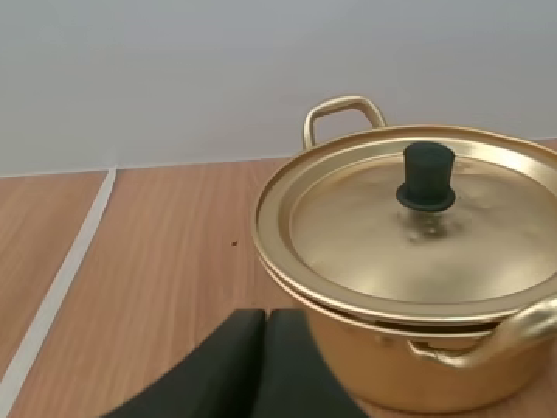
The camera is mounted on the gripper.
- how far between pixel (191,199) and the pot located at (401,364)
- 25cm
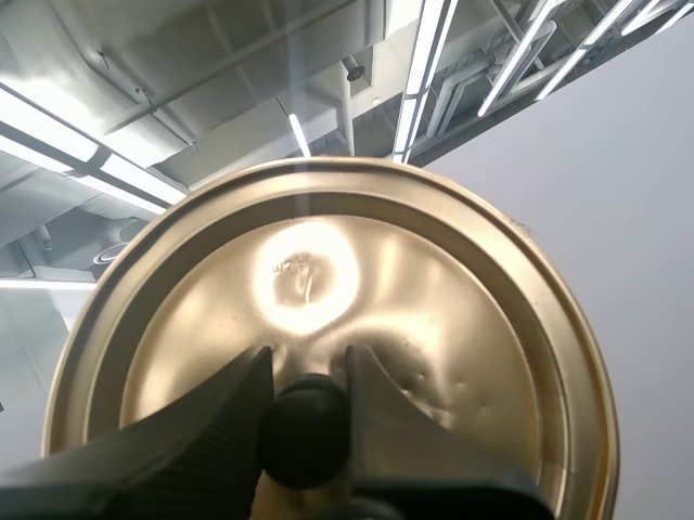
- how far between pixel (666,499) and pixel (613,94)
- 47cm
